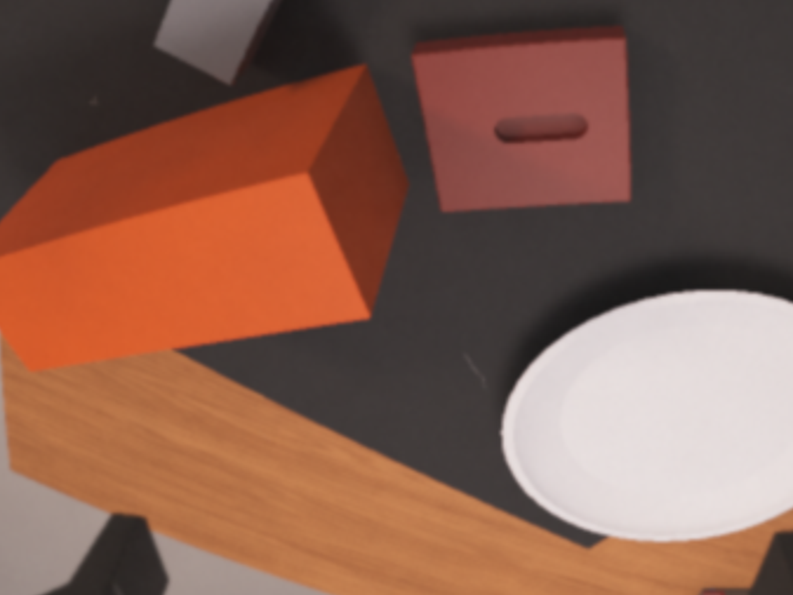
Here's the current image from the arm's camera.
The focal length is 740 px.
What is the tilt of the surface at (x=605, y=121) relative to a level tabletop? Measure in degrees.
0
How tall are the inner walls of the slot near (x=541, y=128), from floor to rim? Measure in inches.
0.2
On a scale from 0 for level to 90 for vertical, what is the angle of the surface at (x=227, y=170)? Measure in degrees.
90
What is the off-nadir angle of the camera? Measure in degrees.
40
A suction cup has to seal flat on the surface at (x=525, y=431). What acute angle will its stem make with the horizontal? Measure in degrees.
59
